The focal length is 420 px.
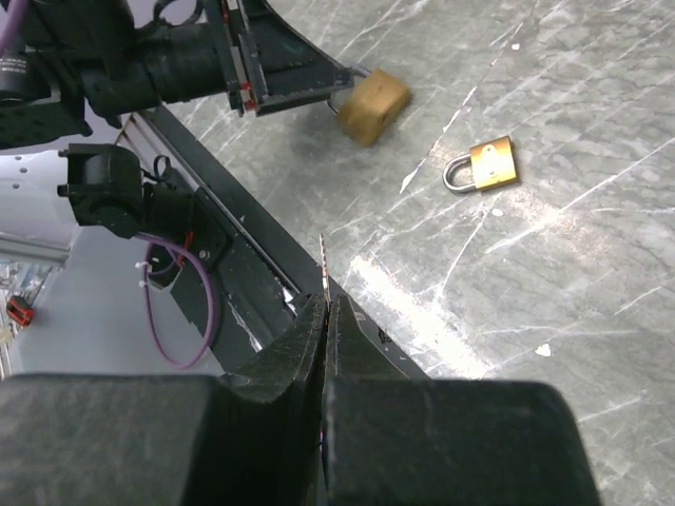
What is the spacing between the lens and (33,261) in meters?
0.718

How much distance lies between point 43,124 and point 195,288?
241 millimetres

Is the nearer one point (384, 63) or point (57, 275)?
point (384, 63)

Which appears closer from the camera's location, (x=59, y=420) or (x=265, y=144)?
(x=59, y=420)

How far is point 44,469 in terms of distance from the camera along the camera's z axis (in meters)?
0.030

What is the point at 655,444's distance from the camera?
23.9 centimetres

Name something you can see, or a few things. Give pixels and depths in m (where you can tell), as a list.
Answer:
- slim dark metal key [324,269]
- grey marble table [550,264]: 0.292 m
- larger brass padlock [371,105]: 0.389 m

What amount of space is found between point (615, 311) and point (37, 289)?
0.922m

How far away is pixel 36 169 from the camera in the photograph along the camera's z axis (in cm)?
40.3

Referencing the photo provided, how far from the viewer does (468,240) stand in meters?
0.329

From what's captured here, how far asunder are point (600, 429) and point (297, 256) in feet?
0.962

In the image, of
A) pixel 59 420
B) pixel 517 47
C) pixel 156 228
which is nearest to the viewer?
pixel 59 420

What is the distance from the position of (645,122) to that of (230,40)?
0.304 meters

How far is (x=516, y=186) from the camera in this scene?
0.317 metres

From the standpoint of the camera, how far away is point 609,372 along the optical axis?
0.850 feet

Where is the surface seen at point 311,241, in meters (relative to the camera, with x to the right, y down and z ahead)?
(-0.034, -0.009, 0.424)

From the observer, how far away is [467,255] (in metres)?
0.327

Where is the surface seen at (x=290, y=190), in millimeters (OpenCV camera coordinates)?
(-60, -66, 457)
